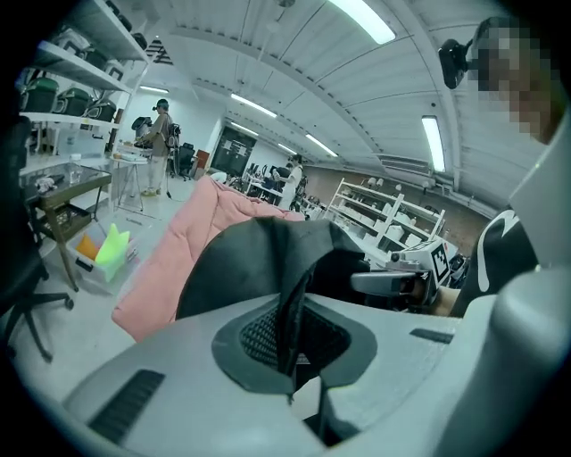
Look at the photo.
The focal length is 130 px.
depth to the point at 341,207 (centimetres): 403
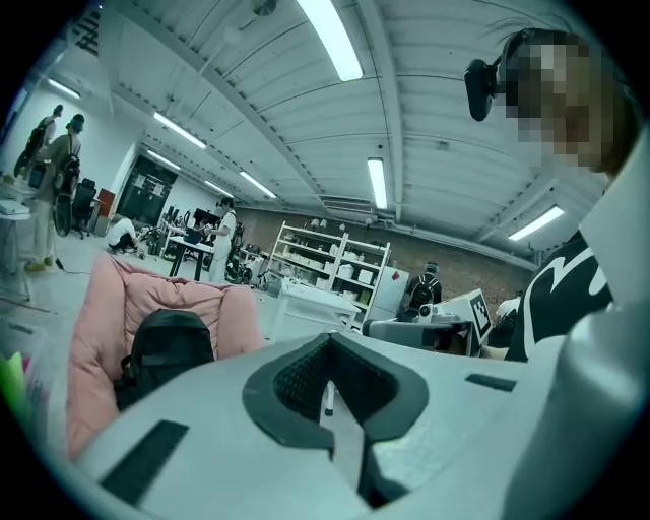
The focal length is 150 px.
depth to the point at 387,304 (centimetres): 297
